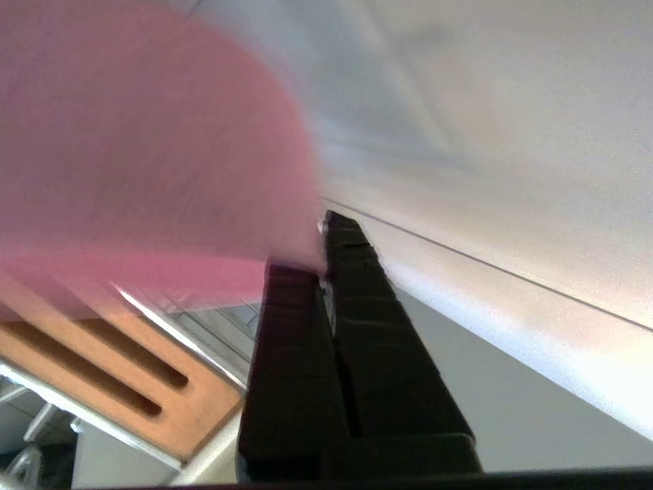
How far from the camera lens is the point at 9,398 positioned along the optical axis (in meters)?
0.70

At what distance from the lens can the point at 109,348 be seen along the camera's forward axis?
0.18 m

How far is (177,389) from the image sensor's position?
19.1 centimetres

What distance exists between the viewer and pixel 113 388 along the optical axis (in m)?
0.18

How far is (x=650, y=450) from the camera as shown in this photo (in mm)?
549

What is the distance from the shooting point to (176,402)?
191 millimetres
